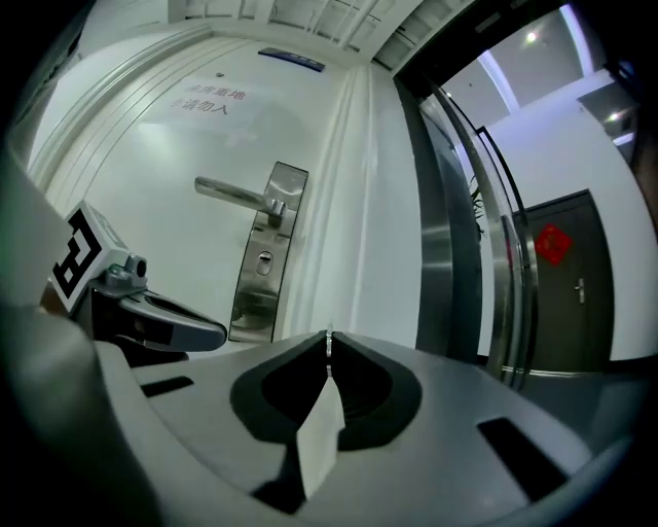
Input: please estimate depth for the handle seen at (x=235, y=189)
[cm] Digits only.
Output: 17.1
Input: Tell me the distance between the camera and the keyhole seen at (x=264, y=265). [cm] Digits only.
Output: 22.5
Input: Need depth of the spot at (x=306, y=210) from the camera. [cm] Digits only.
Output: 26.7
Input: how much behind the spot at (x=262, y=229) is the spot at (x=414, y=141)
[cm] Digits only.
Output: 19.6
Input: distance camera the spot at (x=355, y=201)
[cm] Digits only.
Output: 26.8
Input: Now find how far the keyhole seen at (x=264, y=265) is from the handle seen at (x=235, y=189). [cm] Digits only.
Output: 11.3
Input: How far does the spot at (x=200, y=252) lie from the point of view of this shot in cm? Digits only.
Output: 19.7
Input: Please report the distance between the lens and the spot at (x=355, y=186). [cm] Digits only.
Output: 27.6
